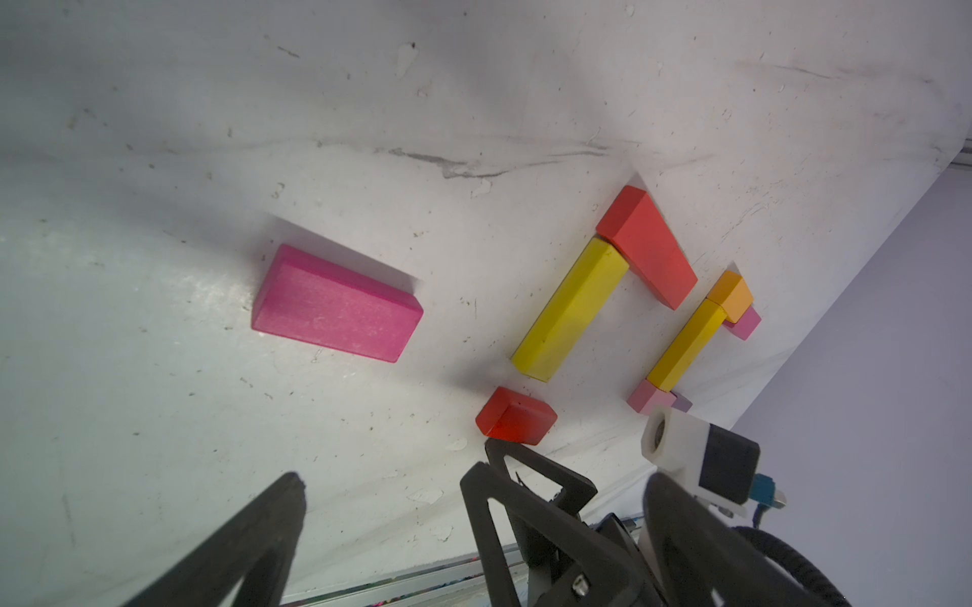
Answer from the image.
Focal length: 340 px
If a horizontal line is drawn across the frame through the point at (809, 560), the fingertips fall above it.
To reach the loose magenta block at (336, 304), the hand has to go left.
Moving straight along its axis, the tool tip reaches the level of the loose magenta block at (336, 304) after 5.5 cm.
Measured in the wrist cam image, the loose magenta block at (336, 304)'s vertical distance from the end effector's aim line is 2.7 cm up.
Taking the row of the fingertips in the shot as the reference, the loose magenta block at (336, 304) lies above it.
